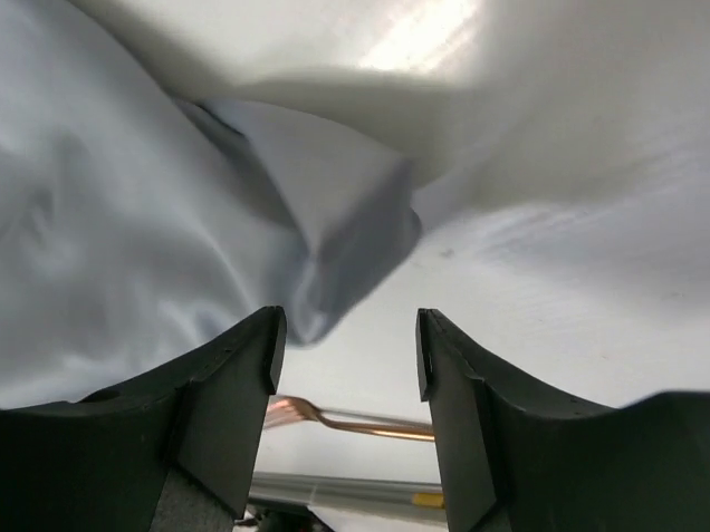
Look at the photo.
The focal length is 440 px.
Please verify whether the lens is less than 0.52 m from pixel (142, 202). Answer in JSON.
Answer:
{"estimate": true}
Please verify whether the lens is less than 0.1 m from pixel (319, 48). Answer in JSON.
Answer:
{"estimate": false}
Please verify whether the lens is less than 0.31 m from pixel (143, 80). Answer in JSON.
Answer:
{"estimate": true}
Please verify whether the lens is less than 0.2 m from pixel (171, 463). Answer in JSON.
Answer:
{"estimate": true}
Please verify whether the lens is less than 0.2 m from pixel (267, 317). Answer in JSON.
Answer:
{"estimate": true}
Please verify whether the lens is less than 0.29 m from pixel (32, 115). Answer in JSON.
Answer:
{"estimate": true}
